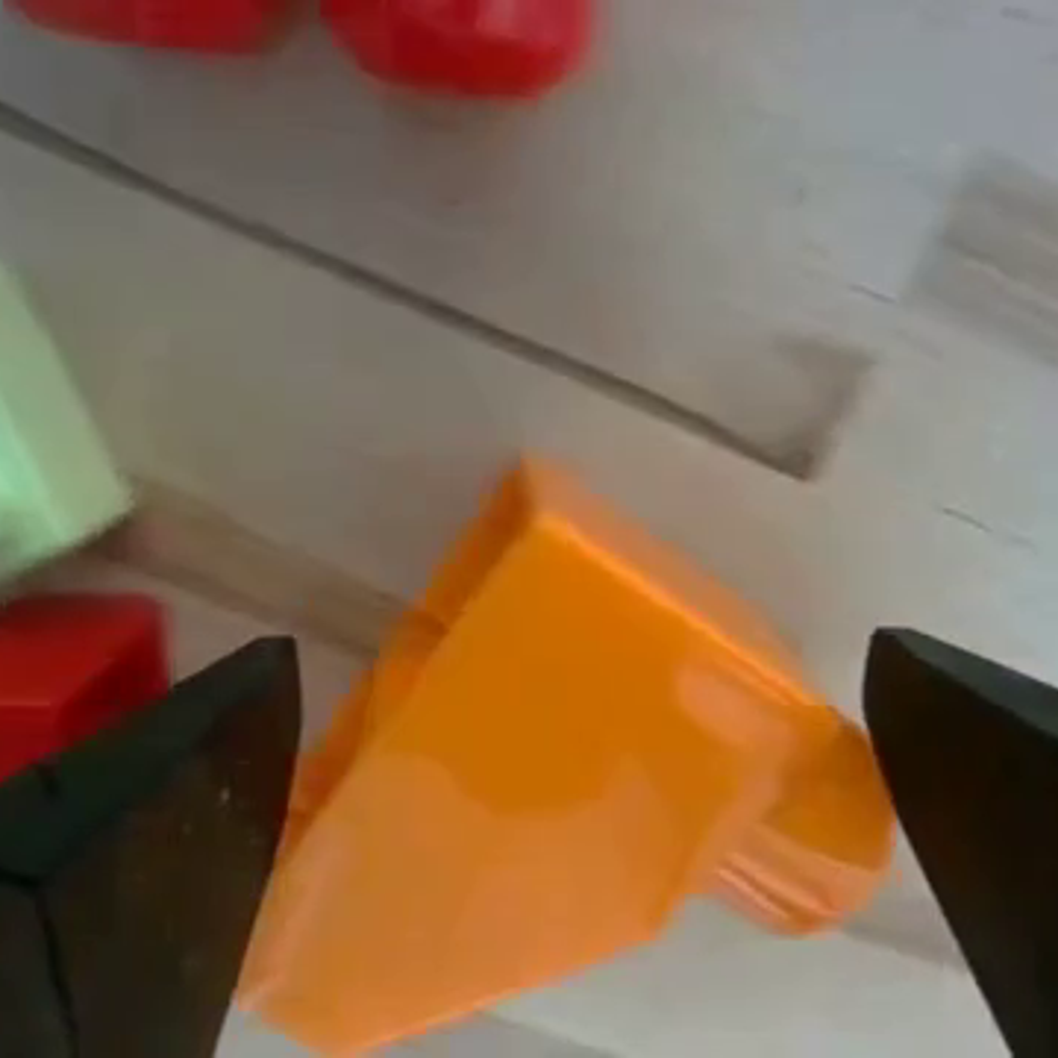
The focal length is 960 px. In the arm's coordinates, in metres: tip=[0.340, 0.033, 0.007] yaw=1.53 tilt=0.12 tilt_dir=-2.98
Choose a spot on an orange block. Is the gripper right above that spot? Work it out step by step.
Orange block: pixel (589, 762)
Spot straight below the gripper: (610, 686)
Offset right in the image ≈ -0.003 m
Offset up in the image ≈ 0.000 m
Image right, in the arm's axes = (cos(yaw), sin(yaw)) = (cos(1.53), sin(1.53)) = (0.041, 0.999)
Image up, in the arm's axes = (-sin(yaw), cos(yaw)) = (-0.999, 0.041)
Move = offset right * image right + offset up * image up = -0.003 * (0.041, 0.999) + 0.000 * (-0.999, 0.041) = (0.000, -0.003) m
New position = tip + move = (0.340, 0.033) + (0.000, -0.003) = (0.340, 0.030) m
Length of the move = sqrt(0.000^2 + (-0.003)^2) = 0.003 m
Lined up (within 0.02 m)? 0.003 < 0.02, so yes
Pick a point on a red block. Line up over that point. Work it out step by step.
Red block: pixel (60, 665)
Spot straight below the gripper: (610, 686)
Offset right in the image ≈ -0.058 m
Offset up in the image ≈ 0.006 m
Image right, in the arm's axes = (cos(yaw), sin(yaw)) = (cos(1.53), sin(1.53)) = (0.041, 0.999)
Image up, in the arm's axes = (-sin(yaw), cos(yaw)) = (-0.999, 0.041)
Move = offset right * image right + offset up * image up = -0.058 * (0.041, 0.999) + 0.006 * (-0.999, 0.041) = (-0.008, -0.058) m
New position = tip + move = (0.340, 0.033) + (-0.008, -0.058) = (0.332, -0.025) m
Length of the move = sqrt((-0.008)^2 + (-0.058)^2) = 0.059 m
Already lined up (within 0.02 m)? 0.059 >= 0.02, so no
